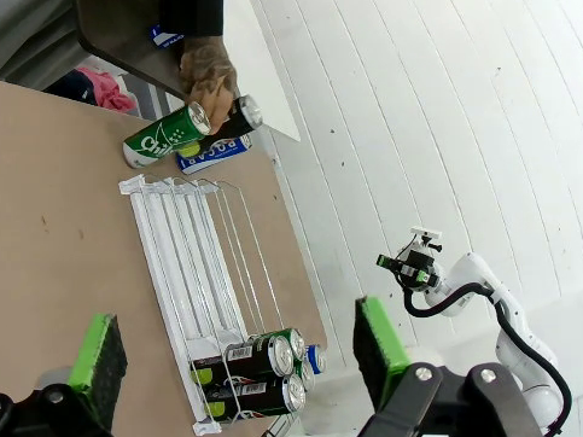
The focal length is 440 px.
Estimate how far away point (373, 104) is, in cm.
209.1
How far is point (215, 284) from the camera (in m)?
0.725
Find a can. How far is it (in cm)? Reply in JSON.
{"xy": [186, 124], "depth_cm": 58.2}
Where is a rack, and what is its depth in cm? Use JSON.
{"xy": [194, 225], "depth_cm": 73.1}
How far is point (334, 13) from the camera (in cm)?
219.9
